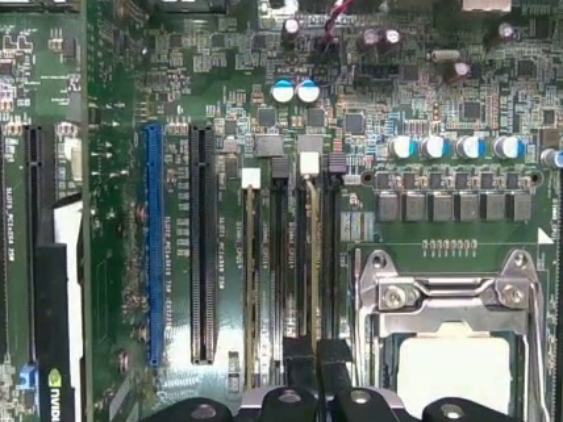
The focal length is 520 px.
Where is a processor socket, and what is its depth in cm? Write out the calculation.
Position in the image: (454, 366)
Edge pixels: (354, 340), (545, 339)
Span in the image = √((545 - 354)² + (340 - 339)²) = 191 px
Actual span ≈ 7.5 cm
Depth = focal length · actual span / span in the image = 520 · 7.5 / 191 = 20.4 cm
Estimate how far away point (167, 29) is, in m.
0.199
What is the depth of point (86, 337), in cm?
13.3
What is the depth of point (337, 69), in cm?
20.0
